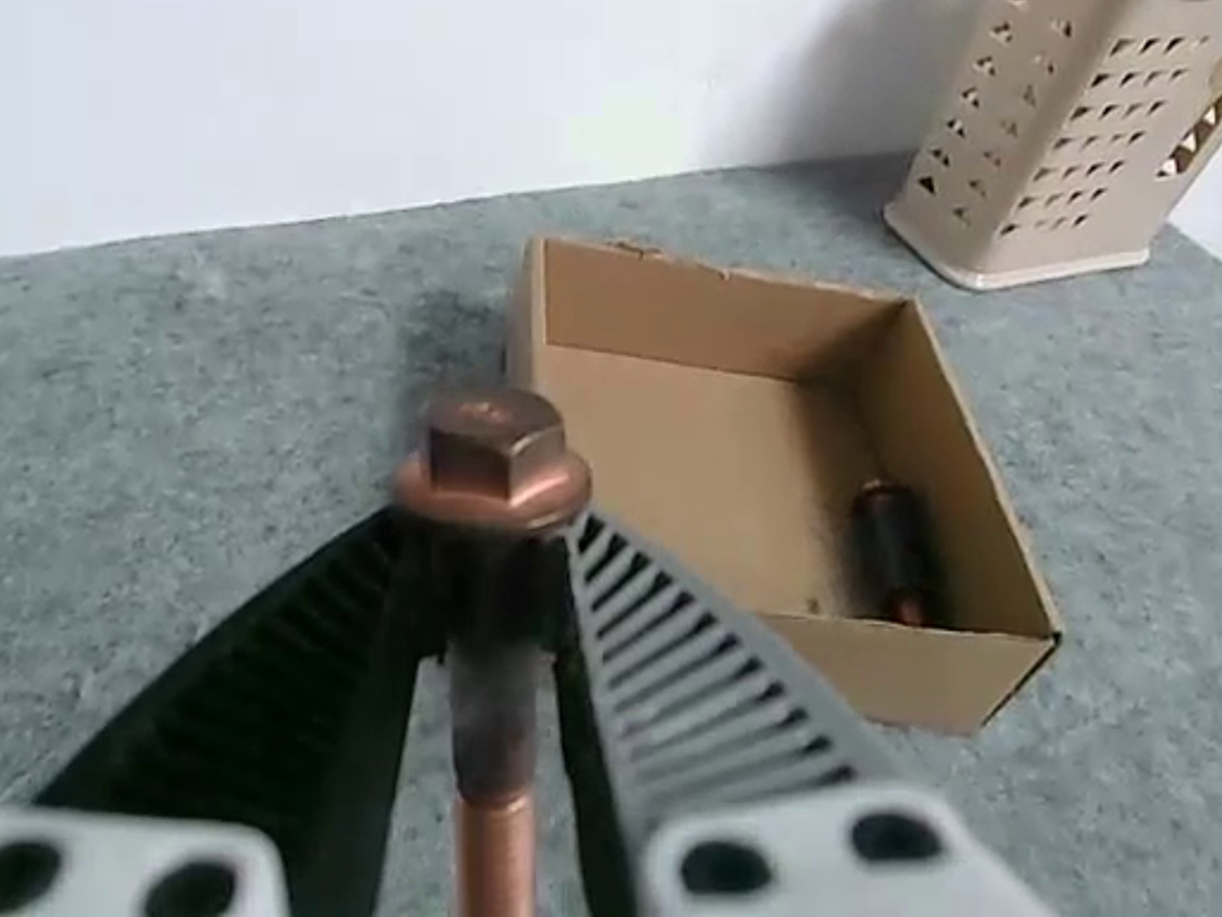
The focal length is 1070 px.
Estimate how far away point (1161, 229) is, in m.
0.602
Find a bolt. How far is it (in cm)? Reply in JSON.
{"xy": [496, 460], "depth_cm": 10.9}
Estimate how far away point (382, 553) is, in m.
0.115
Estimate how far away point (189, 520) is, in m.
0.331
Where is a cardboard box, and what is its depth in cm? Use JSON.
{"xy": [706, 306], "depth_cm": 41.0}
